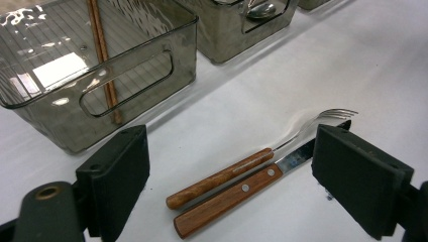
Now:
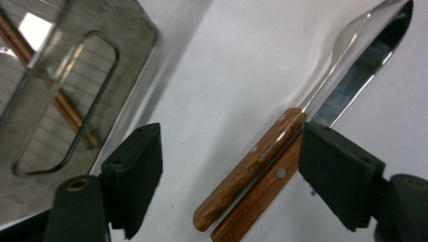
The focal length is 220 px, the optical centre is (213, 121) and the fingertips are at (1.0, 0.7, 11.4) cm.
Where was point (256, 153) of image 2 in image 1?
[233, 166]
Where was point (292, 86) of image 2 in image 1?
[269, 139]
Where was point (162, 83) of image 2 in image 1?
[183, 106]
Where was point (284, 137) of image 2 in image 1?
[255, 162]
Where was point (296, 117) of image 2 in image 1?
[268, 153]
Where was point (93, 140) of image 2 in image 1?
[118, 119]
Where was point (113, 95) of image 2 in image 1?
[147, 99]
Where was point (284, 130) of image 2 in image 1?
[257, 158]
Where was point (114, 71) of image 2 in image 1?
[154, 85]
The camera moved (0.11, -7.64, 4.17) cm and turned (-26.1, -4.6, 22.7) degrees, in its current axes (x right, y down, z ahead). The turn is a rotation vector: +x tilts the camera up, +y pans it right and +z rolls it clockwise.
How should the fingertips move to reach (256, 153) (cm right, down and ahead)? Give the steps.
Same point in image 1: (233, 166)
Lens distortion: small
With the camera's turn undone = (233, 166) rotated by (26.1, 4.6, -22.7) degrees = (247, 51)
Disparity in y = 51 - 153 = -102 px
Pixels from centre = 51 - 121 = -70 px
Depth = (focal length * move down - pixels from centre * move ahead) / disparity = (220 * (-7.64) - (-70) * 4.17) / (-102) = (-1680.8 - (-291.9)) / (-102) = -1388.9 / (-102) = 13.6 cm
Right of the camera = (x - centre x) * depth / focal length = (256 - 213) * 13.6 / 220 = 2.7 cm
Down from the camera = (y - centre y) * depth / focal length = (153 - 121) * 13.6 / 220 = 2.0 cm
From the fingertips = (right, down, depth) - fingertips = (2.7, 2.0, 13.6) - (1.0, 0.7, 11.4) = (1.7, 1.3, 2.2) cm
Is that point where the fingertips would close? no
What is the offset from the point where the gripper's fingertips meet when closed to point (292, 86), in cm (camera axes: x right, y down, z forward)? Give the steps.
Same point in image 1: (269, 139)
Lens distortion: small
With the camera's turn undone = (269, 139) rotated by (26.1, 4.6, -22.7) degrees = (276, 6)
Disparity in y = 6 - 86 = -80 px
Pixels from centre = 6 - 121 = -115 px
Depth = (focal length * move down - pixels from centre * move ahead) / disparity = (220 * (-7.64) - (-115) * 4.17) / (-80) = (-1680.8 - (-479.55)) / (-80) = -1201.25 / (-80) = 15.0 cm
Right of the camera = (x - centre x) * depth / focal length = (292 - 213) * 15.0 / 220 = 5.4 cm
Down from the camera = (y - centre y) * depth / focal length = (86 - 121) * 15.0 / 220 = -2.4 cm
From the fingertips = (right, down, depth) - fingertips = (5.4, -2.4, 15.0) - (1.0, 0.7, 11.4) = (4.4, -3.1, 3.6) cm
Is that point where the fingertips would close? no
